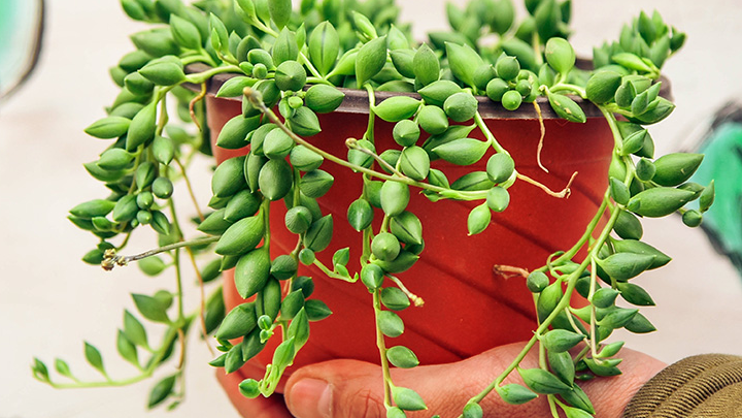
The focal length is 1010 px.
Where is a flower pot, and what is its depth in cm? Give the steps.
Pixel: (448, 246)
Edge pixels: (229, 304), (606, 178)
Size in pixels = √((606 − 229)² + (304 − 178)²) = 397 px
Actual size ≈ 13.2 cm
Distance from the camera = focal length × actual size ÷ size in pixels = 1010 × 13.2 ÷ 397 = 33.6 cm
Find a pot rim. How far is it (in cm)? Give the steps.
Pixel: (362, 101)
Edge pixels: (184, 85), (601, 114)
Size in pixels = √((601 − 184)² + (114 − 85)²) = 418 px
Actual size ≈ 13.0 cm
Distance from the camera = focal length × actual size ÷ size in pixels = 1010 × 13.0 ÷ 418 = 31.4 cm
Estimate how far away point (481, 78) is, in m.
0.314
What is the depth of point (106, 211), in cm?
34.6
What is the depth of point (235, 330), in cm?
29.8
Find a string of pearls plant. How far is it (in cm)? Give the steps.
Pixel: (296, 177)
Edge pixels: (74, 207), (708, 187)
Size in pixels = √((708 − 74)² + (207 − 187)²) = 634 px
Actual size ≈ 19.8 cm
Distance from the camera = focal length × actual size ÷ size in pixels = 1010 × 19.8 ÷ 634 = 31.5 cm
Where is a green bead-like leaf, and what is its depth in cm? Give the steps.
Pixel: (660, 200)
Edge pixels: (627, 205), (695, 194)
Size in pixels = √((695 − 627)² + (205 − 194)²) = 69 px
Actual size ≈ 2.0 cm
Distance from the camera = focal length × actual size ÷ size in pixels = 1010 × 2.0 ÷ 69 = 29.3 cm
